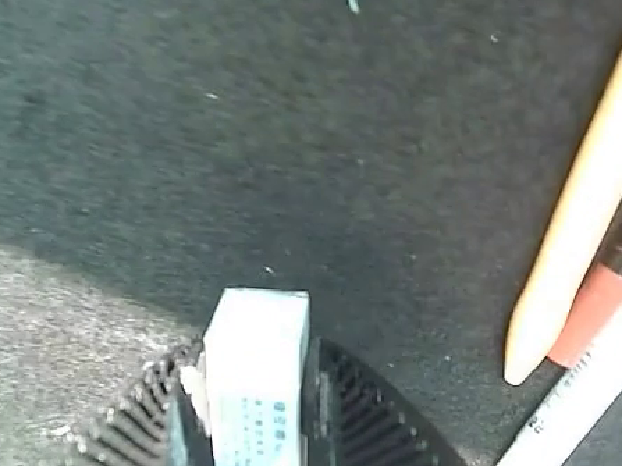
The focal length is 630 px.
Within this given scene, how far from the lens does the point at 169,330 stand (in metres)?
0.154

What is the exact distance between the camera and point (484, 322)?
154mm

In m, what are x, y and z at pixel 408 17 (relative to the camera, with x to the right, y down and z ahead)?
(0.020, -0.043, 0.130)

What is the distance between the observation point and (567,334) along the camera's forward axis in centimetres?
15.1

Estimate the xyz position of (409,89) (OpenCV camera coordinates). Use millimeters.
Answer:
(21, -30, 135)

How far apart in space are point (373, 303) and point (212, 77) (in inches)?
2.52

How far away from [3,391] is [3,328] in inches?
0.73

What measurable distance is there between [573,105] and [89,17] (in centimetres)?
10.2

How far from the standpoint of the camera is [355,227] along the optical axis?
0.145 metres

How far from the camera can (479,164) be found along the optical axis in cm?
14.0

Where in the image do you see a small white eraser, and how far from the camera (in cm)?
[258, 462], 12.2 cm

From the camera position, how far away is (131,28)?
130 millimetres

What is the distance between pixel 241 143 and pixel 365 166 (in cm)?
2.8

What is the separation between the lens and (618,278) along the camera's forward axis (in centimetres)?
14.6

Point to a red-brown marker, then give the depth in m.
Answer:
(597, 320), 0.149 m

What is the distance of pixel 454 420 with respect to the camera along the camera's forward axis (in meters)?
0.163

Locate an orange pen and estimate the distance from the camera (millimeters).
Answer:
[607,170], 134 millimeters
